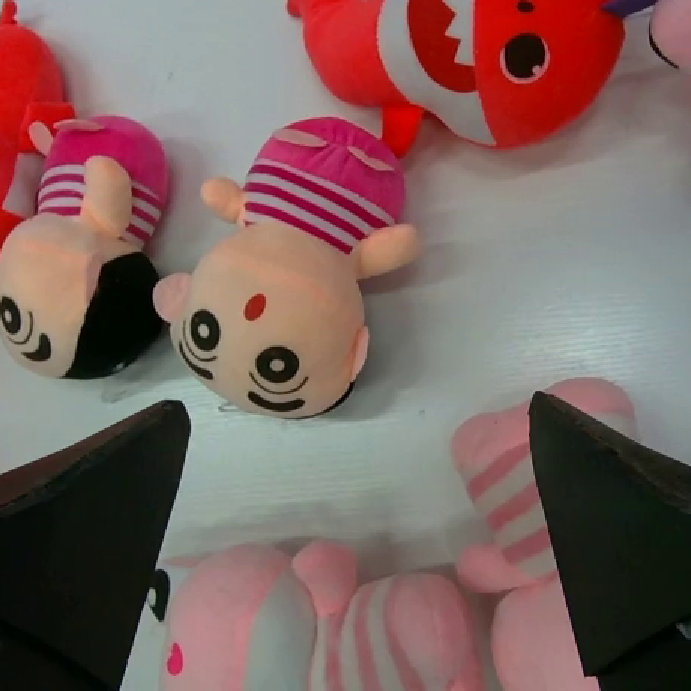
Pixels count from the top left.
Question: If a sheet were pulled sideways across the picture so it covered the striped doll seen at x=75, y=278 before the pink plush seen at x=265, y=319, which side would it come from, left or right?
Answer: left

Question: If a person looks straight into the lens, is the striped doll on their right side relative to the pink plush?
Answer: yes

